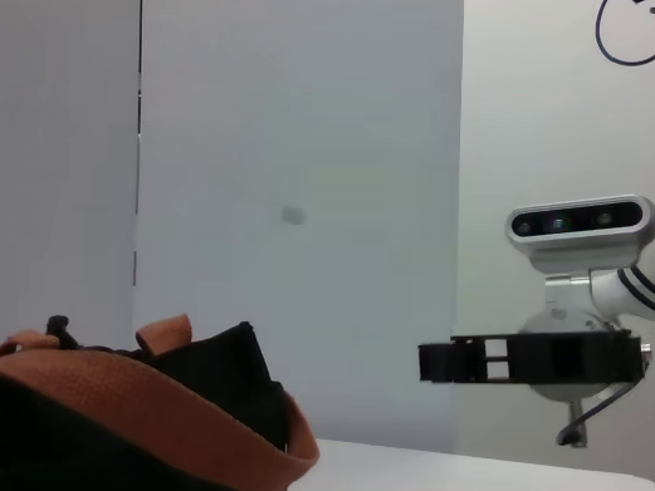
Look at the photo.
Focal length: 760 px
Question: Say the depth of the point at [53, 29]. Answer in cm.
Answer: ~78.2 centimeters

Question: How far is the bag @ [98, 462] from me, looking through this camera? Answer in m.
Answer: ~0.255 meters

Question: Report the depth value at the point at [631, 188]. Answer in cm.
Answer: ~217.8 centimeters

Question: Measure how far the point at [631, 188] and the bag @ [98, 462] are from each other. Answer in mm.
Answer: ~2145 millimeters

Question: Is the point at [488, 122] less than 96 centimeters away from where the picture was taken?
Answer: nope

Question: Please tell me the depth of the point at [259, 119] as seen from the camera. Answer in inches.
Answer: ~37.7 inches

